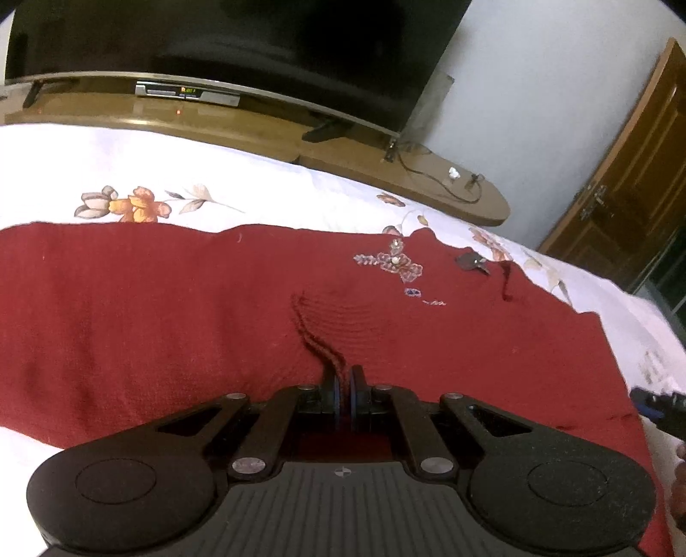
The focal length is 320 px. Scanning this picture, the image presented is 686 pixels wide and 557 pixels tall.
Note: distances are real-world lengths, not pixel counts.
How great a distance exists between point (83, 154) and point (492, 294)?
0.411 m

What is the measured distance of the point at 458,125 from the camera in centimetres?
95.8

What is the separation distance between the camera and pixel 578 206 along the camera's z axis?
44.13 inches

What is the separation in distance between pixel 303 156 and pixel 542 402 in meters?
0.562

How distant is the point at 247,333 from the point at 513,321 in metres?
0.234

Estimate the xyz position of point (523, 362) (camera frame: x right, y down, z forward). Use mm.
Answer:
(148, 52, 236)

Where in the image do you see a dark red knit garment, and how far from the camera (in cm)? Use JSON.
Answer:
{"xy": [172, 309], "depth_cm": 15.5}

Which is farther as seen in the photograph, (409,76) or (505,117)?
(505,117)

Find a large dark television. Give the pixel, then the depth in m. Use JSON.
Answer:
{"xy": [240, 43], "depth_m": 0.514}

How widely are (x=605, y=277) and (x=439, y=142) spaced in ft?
3.866

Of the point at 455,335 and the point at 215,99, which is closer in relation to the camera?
the point at 455,335

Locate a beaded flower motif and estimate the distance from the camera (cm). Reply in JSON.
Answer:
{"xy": [397, 264], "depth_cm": 26.2}

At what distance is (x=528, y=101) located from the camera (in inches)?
34.41

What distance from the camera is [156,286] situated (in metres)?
0.159

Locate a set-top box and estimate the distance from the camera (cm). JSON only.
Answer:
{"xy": [187, 92], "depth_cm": 57.5}

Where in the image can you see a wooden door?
(635,172)

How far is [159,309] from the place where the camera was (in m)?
0.152

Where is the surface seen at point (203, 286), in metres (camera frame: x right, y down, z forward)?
(-0.078, -0.007, 0.172)

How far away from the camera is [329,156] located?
62.5 centimetres

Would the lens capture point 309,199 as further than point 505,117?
No

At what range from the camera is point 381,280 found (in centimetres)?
23.7

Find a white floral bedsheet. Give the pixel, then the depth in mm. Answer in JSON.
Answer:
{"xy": [215, 172], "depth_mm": 263}

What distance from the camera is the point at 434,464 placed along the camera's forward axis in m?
0.062
